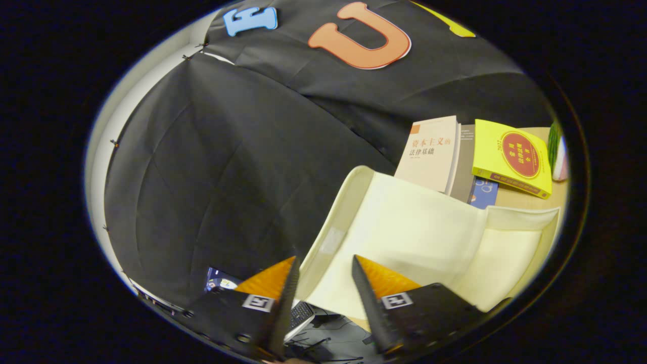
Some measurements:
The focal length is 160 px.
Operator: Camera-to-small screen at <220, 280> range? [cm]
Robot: The small screen at <220, 280> sits about 54.2 centimeters away.
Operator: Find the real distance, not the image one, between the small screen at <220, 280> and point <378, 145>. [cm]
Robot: Just about 116.9 centimeters.
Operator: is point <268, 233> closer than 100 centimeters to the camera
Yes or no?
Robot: Yes.
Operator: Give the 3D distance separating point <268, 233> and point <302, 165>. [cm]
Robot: Roughly 40.7 centimeters in a straight line.
